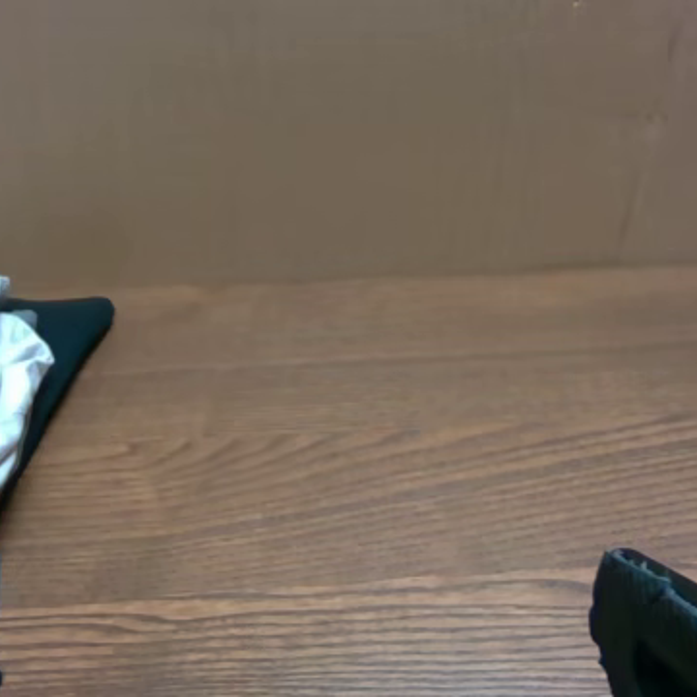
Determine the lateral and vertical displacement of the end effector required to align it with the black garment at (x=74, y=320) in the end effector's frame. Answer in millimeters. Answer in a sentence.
Shift 180 mm to the left and 127 mm down.
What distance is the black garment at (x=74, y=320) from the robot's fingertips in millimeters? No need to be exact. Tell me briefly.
Approximately 447 mm.
